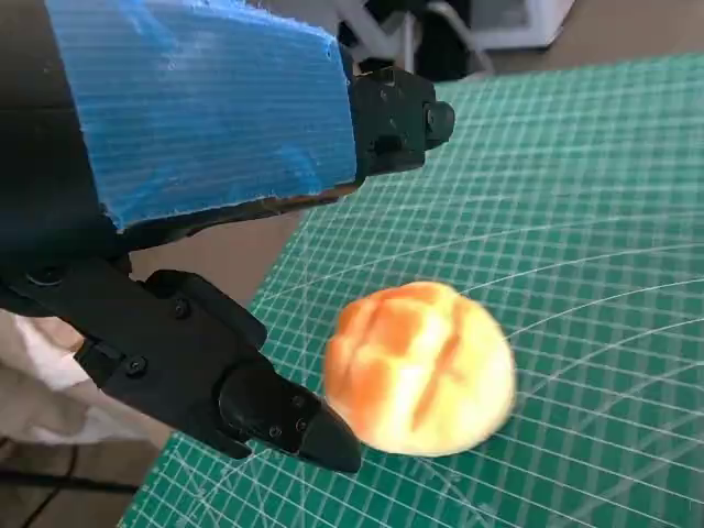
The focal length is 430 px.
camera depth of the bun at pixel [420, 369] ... 156 millimeters
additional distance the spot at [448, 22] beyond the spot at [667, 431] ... 1058 millimeters
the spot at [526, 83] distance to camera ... 295 millimeters
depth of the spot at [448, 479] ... 173 millimeters
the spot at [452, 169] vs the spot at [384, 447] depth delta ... 115 millimeters
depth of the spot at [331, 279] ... 264 millimeters
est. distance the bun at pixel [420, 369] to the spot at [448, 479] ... 53 millimeters
